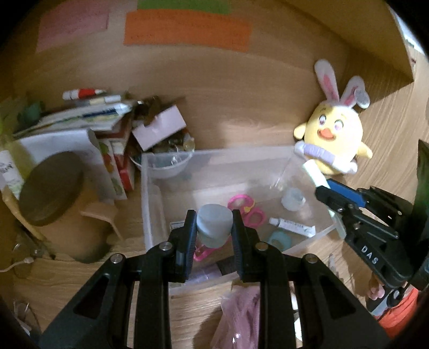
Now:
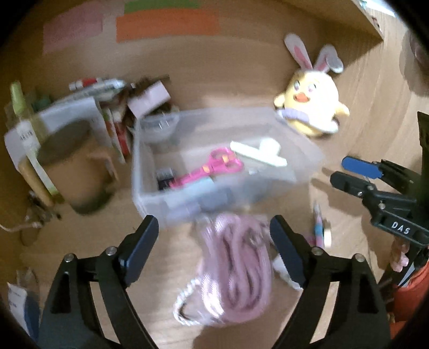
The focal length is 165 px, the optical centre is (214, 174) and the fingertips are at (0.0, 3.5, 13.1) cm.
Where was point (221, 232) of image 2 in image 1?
[246, 307]
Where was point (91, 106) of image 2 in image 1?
[83, 139]
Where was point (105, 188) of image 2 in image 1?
[104, 239]
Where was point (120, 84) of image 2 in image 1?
[124, 107]
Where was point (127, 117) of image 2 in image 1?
[131, 145]
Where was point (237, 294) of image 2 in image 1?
out of view
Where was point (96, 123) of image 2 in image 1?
[91, 157]
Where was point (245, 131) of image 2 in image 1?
[266, 171]
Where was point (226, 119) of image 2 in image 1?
[245, 157]
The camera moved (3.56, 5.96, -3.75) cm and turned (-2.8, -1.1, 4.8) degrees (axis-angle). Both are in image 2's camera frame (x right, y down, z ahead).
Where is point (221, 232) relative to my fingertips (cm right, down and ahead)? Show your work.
Same point in image 1: (246, 307)
Lens distortion: too large to triangulate
Depth ≈ 15.8 cm
Right of the camera ≈ 0.7 cm
Down from the camera ≈ 5.8 cm
Offset = (right, down, depth) - fingertips = (0.7, 5.8, 15.8) - (0.0, 3.5, 13.1) = (0.7, 2.3, 2.7) cm
If I closed now, would that point be between the fingertips? no
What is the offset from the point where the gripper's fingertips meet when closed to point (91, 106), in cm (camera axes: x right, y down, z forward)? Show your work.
Same point in image 1: (83, 139)
Lens distortion: too large to triangulate
Depth ≈ 15.7 cm
Right of the camera ≈ -16.1 cm
Down from the camera ≈ -8.8 cm
Offset = (right, down, depth) - fingertips = (-16.1, -8.8, 15.7) - (0.0, 3.5, 13.1) = (-16.1, -12.3, 2.6) cm
If I closed now, would that point be between the fingertips? no
